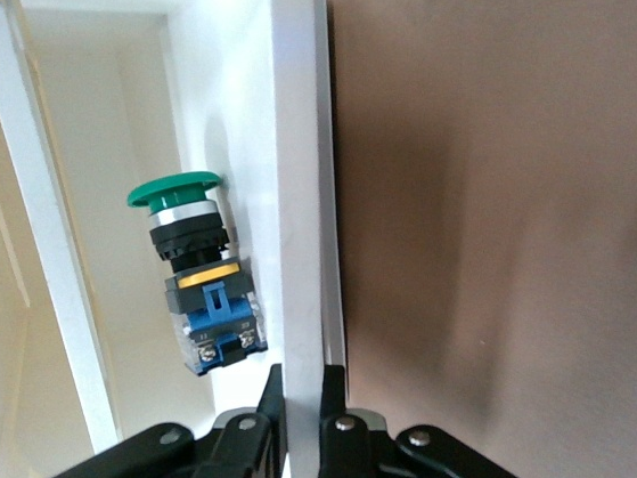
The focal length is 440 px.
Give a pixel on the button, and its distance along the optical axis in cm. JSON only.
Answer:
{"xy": [196, 275], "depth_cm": 19.0}

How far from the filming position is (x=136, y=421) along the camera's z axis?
0.313 m

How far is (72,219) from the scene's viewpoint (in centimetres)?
21.5

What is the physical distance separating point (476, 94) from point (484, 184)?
0.035m

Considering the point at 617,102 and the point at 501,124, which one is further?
the point at 501,124

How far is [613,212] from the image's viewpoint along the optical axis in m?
0.133

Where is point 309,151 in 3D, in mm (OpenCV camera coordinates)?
(-2, -22, 111)

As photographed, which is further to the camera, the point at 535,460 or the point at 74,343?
the point at 74,343

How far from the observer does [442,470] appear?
0.318ft

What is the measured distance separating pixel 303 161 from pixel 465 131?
3.78 inches

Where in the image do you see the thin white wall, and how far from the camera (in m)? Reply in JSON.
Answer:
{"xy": [299, 305], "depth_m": 0.120}

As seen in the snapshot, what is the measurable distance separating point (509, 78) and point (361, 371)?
204 mm

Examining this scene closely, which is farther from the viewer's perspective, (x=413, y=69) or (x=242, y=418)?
(x=413, y=69)

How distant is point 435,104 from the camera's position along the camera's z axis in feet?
0.622

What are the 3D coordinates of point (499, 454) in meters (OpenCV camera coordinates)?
(0.082, 0.097, 0.195)

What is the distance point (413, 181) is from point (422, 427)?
12.7 centimetres

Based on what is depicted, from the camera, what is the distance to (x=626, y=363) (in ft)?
0.452

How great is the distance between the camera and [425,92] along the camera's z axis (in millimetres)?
194

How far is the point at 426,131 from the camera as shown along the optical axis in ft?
0.649
